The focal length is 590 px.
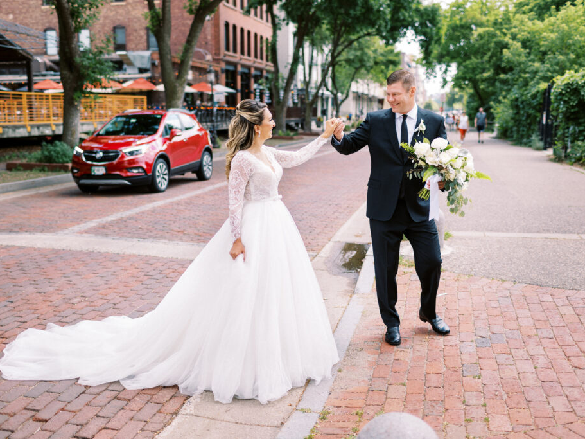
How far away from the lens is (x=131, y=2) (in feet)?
139

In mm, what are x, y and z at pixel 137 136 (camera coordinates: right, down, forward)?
(-3472, -1859, 13222)

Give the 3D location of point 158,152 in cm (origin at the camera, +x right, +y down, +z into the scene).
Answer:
(-300, -152, 1326)

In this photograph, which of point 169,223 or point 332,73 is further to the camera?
point 332,73

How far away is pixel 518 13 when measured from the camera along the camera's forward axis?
4595cm

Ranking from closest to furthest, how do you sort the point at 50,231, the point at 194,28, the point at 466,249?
the point at 466,249
the point at 50,231
the point at 194,28

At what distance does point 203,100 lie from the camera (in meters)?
42.2

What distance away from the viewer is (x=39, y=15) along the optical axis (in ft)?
145

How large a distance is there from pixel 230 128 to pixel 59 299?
2.93 metres

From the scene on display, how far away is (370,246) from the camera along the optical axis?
786cm

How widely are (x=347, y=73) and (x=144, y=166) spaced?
165ft

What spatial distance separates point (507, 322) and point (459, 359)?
36.0 inches

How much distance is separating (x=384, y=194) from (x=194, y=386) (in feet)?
6.36

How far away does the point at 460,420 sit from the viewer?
3415 mm

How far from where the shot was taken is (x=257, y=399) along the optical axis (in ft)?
12.2

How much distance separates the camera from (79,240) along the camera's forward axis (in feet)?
27.0

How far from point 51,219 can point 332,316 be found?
6440mm

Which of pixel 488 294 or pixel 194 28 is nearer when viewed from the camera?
pixel 488 294

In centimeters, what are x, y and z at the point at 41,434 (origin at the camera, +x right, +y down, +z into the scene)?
(-141, 121, 329)

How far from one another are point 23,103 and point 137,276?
59.0 ft

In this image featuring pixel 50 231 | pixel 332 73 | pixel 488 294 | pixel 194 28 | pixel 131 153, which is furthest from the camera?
pixel 332 73

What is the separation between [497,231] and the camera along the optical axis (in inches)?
343

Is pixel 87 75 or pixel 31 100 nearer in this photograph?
pixel 87 75
